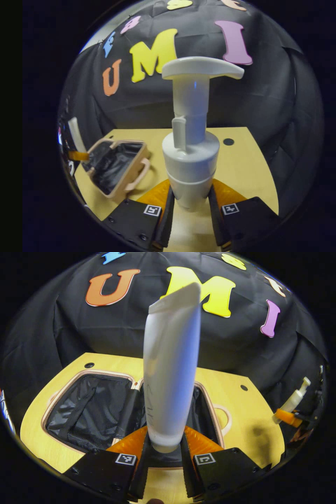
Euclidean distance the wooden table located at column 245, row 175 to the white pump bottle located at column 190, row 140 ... 13.1in
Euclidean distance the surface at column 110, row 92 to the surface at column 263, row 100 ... 41.1in
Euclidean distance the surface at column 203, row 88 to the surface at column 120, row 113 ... 33.5in
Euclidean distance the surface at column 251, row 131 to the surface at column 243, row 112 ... 6.2in
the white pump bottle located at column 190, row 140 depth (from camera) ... 2.9in
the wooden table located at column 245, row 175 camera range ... 9.8in
